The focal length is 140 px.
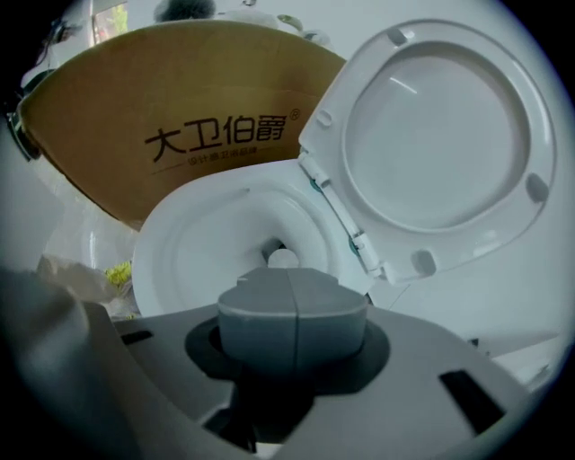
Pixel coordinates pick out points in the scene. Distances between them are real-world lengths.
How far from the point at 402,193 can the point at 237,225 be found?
35.0 cm

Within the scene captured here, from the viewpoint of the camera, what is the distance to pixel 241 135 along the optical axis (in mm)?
285

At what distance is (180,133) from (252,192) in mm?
206

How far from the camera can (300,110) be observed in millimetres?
291

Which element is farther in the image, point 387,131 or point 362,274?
point 362,274

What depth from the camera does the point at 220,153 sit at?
0.298 meters

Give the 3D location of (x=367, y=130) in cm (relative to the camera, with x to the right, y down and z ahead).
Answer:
(12.8, -15.7, 17.3)

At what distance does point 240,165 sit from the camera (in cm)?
37.0

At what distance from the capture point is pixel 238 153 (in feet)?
1.076

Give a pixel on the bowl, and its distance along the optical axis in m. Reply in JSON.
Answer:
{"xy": [192, 243], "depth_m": 0.252}

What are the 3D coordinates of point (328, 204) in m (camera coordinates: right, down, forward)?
(0.089, -0.052, 0.290)

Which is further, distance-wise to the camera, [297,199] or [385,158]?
[297,199]

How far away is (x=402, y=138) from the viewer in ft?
0.459

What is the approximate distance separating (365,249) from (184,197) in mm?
346

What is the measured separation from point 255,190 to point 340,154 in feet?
0.645

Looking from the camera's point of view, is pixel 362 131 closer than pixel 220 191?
Yes

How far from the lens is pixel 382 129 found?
0.512 feet

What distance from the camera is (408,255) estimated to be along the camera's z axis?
0.170 meters
